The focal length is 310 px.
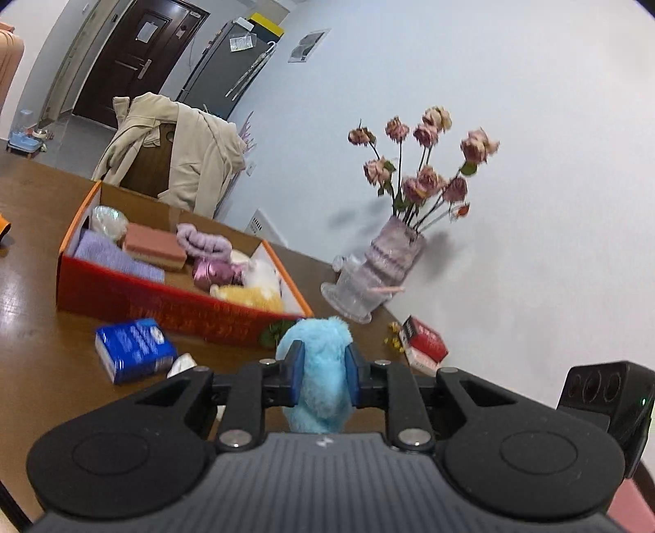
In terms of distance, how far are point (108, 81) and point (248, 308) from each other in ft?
15.18

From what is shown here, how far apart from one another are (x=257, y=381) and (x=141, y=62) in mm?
4759

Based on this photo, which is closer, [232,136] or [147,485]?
[147,485]

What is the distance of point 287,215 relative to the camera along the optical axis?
1423mm

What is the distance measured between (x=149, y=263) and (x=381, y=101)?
1.15 meters

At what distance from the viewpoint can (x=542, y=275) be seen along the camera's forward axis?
1.981ft

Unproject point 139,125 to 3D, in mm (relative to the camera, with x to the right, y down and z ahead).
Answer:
(-644, -509, 817)

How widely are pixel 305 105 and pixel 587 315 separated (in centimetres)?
168.3

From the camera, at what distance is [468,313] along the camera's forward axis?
0.73 meters

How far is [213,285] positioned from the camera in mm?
423

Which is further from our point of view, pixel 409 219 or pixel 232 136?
pixel 232 136

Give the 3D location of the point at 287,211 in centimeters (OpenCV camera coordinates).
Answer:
(-18.5, -29.2, 142.5)

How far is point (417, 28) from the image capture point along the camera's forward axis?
3.544 feet

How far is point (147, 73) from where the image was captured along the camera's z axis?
3014 mm

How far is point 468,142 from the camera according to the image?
536 millimetres

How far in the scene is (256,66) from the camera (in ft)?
7.81

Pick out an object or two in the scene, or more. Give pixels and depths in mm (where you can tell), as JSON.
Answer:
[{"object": "clear bowl", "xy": [354, 287]}, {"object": "red cardboard box", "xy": [172, 306], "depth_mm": 293}, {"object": "fluffy light-blue plush toy", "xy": [321, 369]}, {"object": "blue tissue pack", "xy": [133, 349], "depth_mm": 237}]

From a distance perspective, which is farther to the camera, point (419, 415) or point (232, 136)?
point (232, 136)
